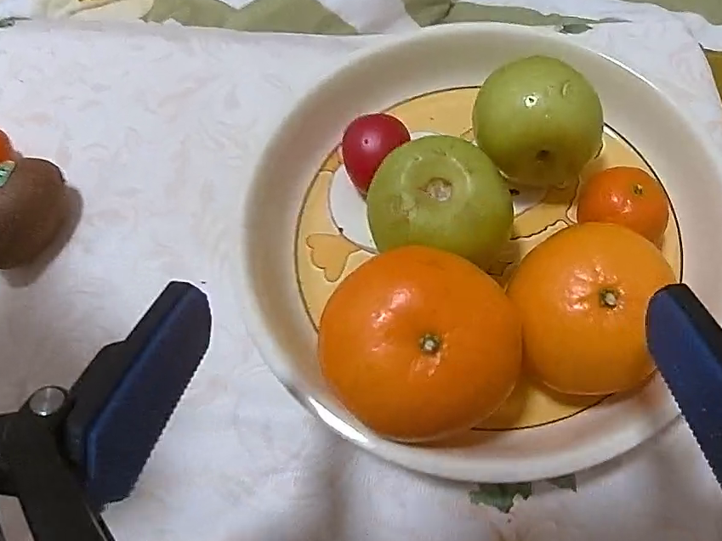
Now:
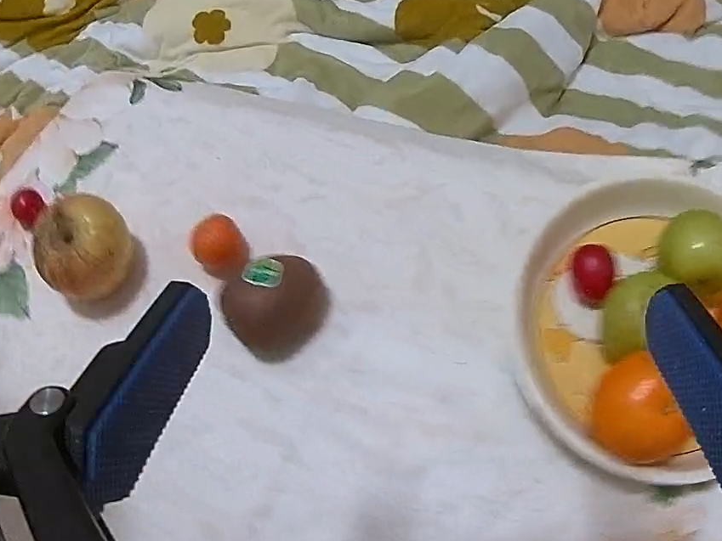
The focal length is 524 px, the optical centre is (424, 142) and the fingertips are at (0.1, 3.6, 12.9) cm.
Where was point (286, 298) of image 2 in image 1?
[17, 200]
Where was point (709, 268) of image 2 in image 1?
[550, 133]
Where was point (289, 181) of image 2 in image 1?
[74, 91]
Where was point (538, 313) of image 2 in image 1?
[301, 215]
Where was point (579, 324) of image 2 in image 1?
[355, 225]
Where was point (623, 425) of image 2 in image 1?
[351, 366]
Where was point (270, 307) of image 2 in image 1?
out of view
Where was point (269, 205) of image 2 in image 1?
[51, 119]
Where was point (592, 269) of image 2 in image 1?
[372, 147]
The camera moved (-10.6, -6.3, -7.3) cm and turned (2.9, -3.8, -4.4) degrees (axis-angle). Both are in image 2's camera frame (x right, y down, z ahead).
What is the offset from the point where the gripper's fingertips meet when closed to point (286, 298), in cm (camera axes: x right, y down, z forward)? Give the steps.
Match in image 1: (17, 200)
Lens distortion: too large to triangulate
Depth ≈ 27.3 cm
Right of the camera ≈ -7.6 cm
Down from the camera ≈ 8.6 cm
Offset = (right, down, depth) - fingertips = (-7.6, 8.6, 27.3) - (0.1, 3.6, 12.9) = (-7.7, 5.0, 14.4) cm
Would the fingertips close on that exact spot? no
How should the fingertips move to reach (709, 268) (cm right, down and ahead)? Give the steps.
Match in image 1: (550, 133)
Lens distortion: too large to triangulate
Depth ≈ 26.4 cm
Right of the camera ≈ 16.5 cm
Down from the camera ≈ 7.3 cm
Offset = (right, down, depth) - fingertips = (16.5, 7.3, 26.4) - (0.1, 3.6, 12.9) = (16.4, 3.7, 13.5) cm
Would the fingertips close on that exact spot? no
